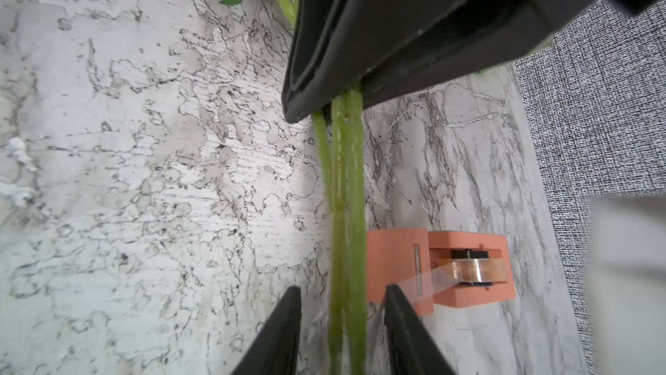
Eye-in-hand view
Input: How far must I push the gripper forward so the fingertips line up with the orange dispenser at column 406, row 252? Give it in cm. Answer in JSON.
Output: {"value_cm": 5.2}
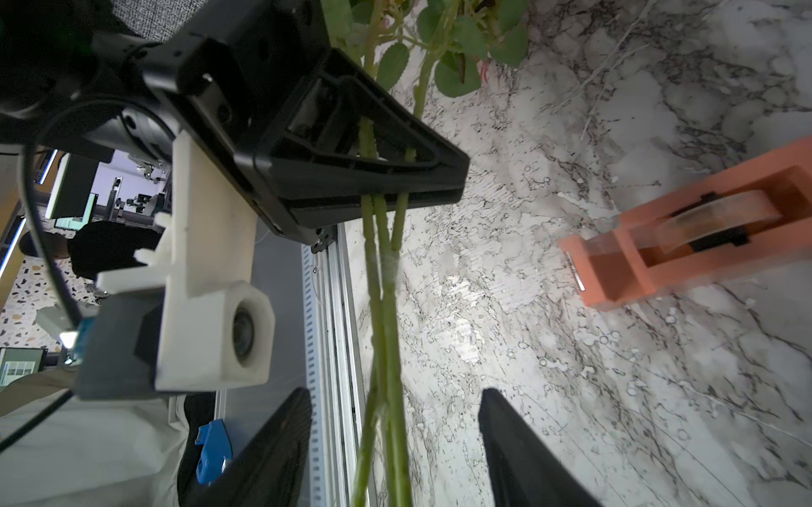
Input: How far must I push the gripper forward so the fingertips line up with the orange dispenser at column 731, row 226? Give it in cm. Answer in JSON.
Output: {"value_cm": 7.1}
